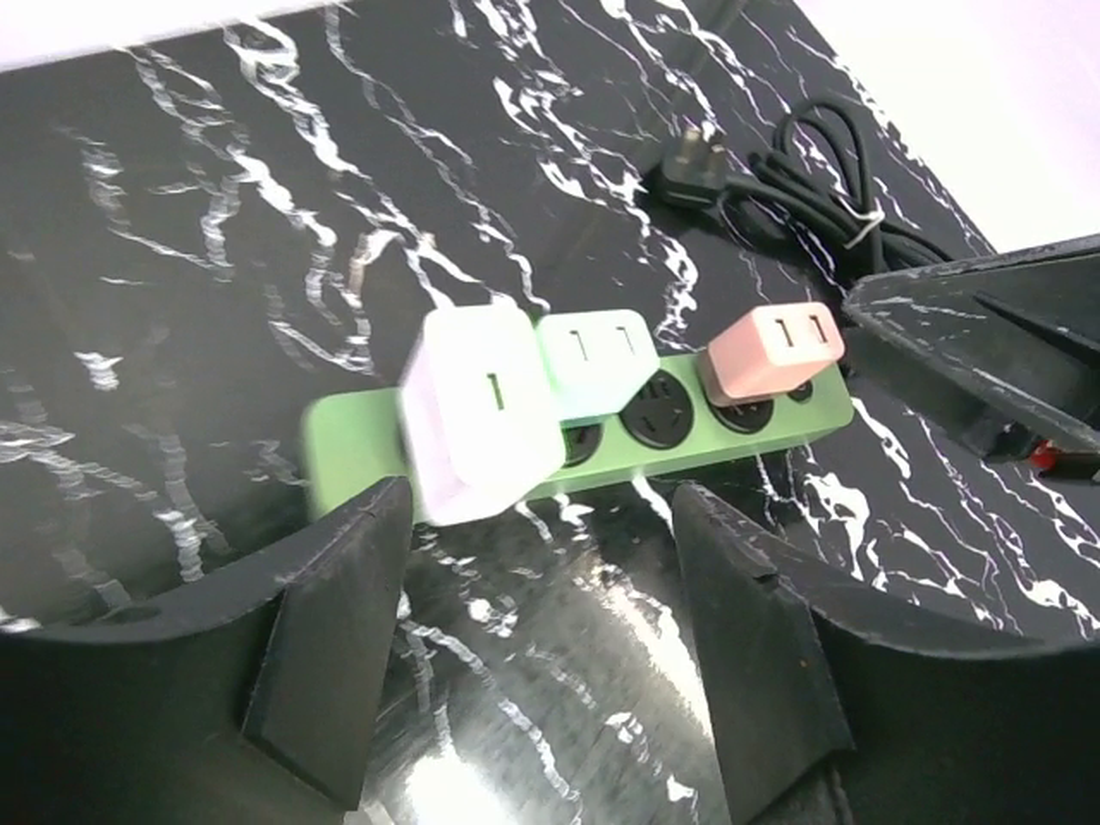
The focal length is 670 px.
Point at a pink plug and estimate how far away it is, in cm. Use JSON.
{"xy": [781, 344], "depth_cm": 25.5}
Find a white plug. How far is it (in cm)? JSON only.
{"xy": [475, 399], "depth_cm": 19.0}
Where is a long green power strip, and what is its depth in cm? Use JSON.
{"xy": [353, 446], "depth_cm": 23.2}
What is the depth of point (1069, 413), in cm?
19.2
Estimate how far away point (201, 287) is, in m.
0.262
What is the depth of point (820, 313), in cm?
26.8
